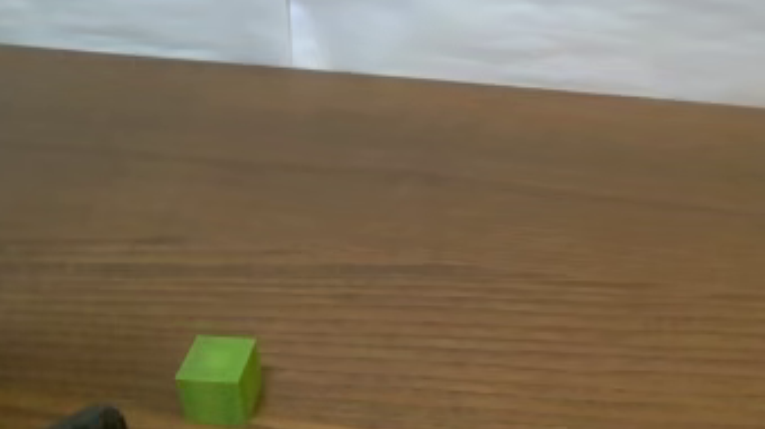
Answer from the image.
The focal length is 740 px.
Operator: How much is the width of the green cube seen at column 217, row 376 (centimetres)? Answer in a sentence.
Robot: I'd estimate 3.3 cm.
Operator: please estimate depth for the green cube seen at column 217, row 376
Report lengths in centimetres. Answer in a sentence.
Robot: The green cube seen at column 217, row 376 sits about 30.6 cm away.
